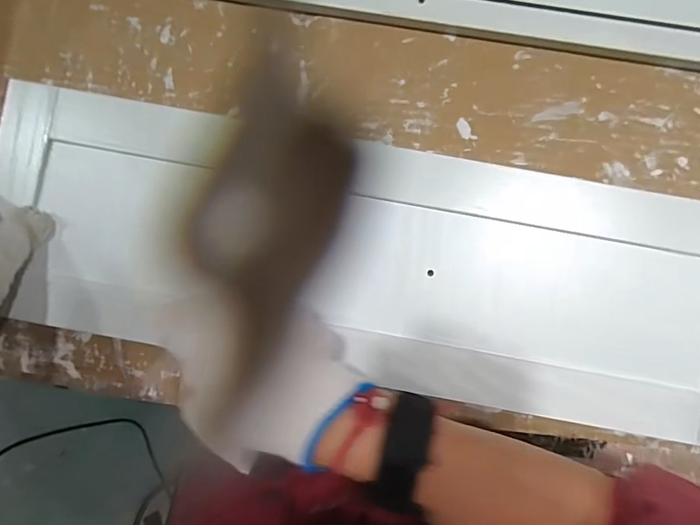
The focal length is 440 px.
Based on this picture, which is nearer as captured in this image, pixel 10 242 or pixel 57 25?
pixel 10 242

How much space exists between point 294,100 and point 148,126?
0.114 meters

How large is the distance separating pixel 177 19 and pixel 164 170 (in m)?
0.123

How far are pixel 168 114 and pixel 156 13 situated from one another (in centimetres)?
8.6

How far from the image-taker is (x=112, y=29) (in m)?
0.335

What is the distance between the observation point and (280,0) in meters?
0.343

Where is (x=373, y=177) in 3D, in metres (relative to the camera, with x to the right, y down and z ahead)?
(0.017, -0.064, 0.325)

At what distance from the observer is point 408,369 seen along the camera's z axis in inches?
13.11

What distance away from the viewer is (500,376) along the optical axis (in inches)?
13.31

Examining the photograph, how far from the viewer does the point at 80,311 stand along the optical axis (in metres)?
0.327

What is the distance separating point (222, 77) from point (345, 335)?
226 millimetres

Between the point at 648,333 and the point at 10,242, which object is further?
the point at 648,333

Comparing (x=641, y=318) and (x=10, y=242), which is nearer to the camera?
(x=10, y=242)

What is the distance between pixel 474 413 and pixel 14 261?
1.143 ft

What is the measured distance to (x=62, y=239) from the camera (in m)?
0.327

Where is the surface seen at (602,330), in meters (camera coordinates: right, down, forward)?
(0.196, 0.053, 0.343)

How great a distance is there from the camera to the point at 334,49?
343mm

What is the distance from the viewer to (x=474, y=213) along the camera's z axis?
0.337 m

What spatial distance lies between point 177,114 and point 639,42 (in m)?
0.373

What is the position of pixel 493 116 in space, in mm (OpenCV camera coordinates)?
(114, -116, 346)

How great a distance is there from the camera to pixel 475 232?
1.109 ft
